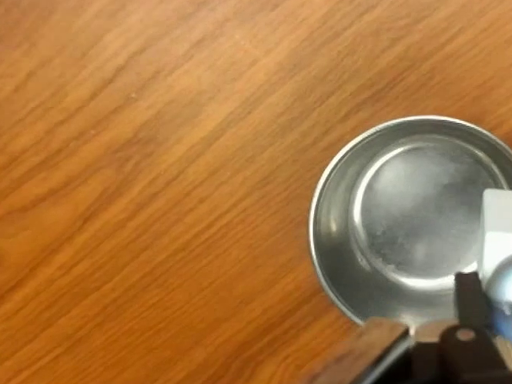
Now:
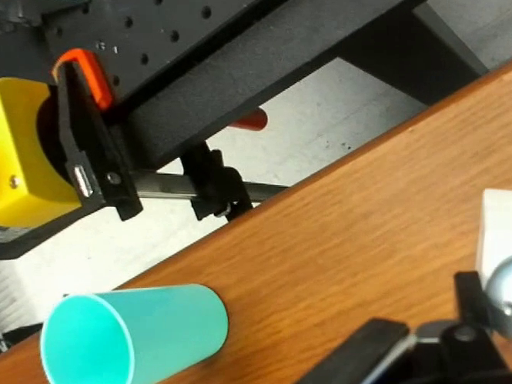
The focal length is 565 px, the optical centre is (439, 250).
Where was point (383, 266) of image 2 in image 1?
[55, 19]
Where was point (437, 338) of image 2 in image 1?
on the gripper
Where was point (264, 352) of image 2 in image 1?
out of view
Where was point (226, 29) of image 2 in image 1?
out of view
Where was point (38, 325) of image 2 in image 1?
out of view
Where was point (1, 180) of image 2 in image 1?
out of view
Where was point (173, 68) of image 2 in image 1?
out of view
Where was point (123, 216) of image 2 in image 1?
out of view
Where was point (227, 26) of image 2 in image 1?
out of view
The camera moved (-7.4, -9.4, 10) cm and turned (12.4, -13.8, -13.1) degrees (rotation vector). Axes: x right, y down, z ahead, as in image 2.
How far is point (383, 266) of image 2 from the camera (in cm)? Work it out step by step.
In image 1: (55, 19)
Lens distortion: small
Without the rotation = (55, 19) rotated by (-12.4, 13.8, 13.1) degrees = (283, 116)
Disparity in y = 116 − 266 = -150 px
Pixels from centre = 116 − 250 = -134 px
Depth = (focal length × move down − pixels from centre × move ahead) / disparity = (565 × (-9.4) − (-134) × 10) / (-150) = (-5311 − (-1340)) / (-150) = -3971 / (-150) = 26.5 cm
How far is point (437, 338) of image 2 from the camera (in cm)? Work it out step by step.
In image 1: it moves with the camera, so can't triangulate
Estimated depth ≈ 12.9 cm
